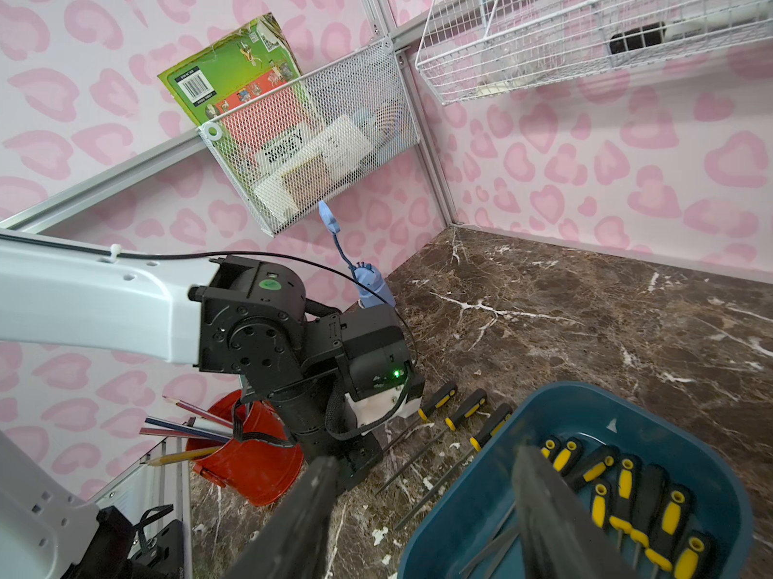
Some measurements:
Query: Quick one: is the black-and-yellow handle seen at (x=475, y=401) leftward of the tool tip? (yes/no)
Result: No.
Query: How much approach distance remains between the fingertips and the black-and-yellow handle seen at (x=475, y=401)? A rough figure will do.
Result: 25 centimetres.
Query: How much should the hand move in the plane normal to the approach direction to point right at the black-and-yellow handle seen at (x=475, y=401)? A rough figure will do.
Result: Right 7 centimetres and down 21 centimetres.
